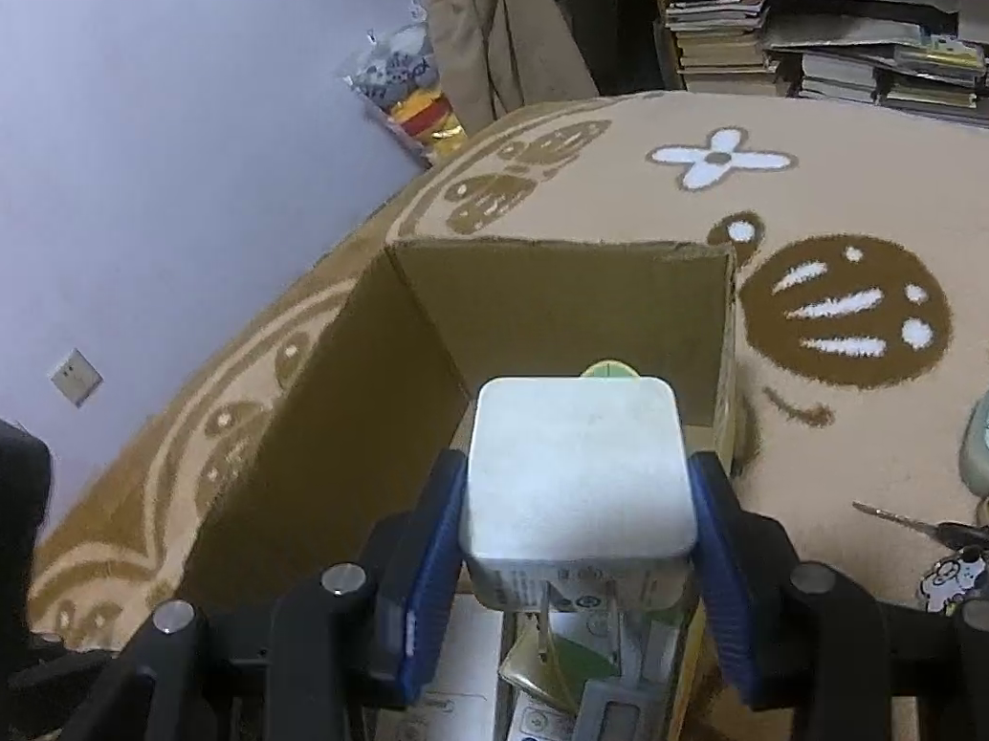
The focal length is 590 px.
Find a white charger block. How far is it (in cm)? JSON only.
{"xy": [581, 506], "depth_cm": 10.4}
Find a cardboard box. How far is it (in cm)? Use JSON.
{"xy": [437, 320], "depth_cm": 26.6}
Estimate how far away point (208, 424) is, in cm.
38.1
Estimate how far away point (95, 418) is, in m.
0.884
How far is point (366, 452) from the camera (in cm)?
22.8
